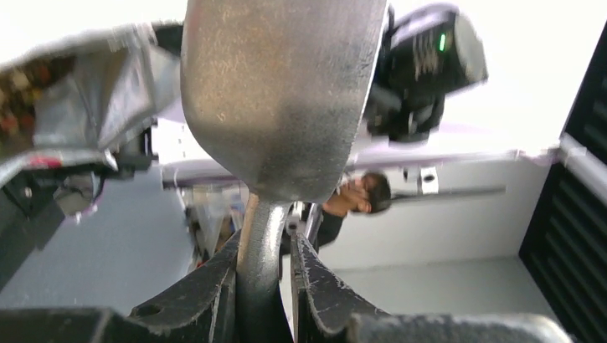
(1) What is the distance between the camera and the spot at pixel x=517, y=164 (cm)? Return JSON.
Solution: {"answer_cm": 286}
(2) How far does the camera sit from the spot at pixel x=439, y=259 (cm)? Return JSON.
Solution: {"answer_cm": 353}
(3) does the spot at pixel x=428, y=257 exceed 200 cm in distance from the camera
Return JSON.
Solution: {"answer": true}
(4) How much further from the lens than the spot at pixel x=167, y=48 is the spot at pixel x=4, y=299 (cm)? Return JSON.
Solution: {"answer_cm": 15}
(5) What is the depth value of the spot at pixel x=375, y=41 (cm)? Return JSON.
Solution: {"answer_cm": 8}
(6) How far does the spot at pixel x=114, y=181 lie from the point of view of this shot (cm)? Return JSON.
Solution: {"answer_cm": 64}
